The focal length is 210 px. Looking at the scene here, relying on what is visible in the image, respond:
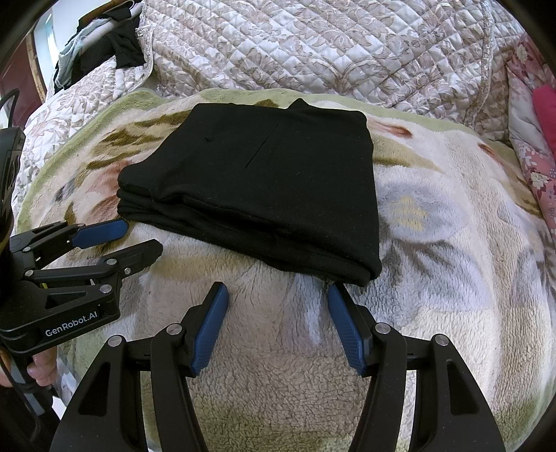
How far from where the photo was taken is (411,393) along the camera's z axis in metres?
0.071

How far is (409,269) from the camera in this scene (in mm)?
118

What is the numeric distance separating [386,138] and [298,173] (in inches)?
5.34

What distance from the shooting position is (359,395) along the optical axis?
0.078m

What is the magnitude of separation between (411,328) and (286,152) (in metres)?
0.152

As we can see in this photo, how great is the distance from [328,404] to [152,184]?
178 mm

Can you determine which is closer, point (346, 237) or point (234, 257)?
point (346, 237)

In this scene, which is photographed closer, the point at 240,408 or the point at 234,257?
the point at 240,408

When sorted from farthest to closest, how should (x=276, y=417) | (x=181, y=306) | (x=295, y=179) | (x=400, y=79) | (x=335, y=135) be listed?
(x=400, y=79), (x=335, y=135), (x=295, y=179), (x=181, y=306), (x=276, y=417)

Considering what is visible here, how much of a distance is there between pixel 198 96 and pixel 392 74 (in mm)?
357

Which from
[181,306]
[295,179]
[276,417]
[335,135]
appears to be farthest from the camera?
[335,135]

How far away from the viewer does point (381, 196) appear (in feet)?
0.527

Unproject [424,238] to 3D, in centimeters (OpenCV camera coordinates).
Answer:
(11.0, 0.4, 13.1)

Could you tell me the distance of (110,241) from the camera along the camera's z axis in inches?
5.77

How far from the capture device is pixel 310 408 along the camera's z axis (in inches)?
3.05

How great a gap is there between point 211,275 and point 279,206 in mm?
60

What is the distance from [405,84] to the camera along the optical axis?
0.265 meters

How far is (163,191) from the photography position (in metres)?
0.133

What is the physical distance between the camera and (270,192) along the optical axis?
5.11 inches

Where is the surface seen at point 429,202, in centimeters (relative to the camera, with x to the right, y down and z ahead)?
(13.4, -2.7, 15.1)

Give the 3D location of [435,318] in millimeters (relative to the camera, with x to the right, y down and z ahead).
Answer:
(94, 50, 93)

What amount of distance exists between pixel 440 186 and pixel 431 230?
61 mm

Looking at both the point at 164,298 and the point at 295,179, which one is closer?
the point at 164,298
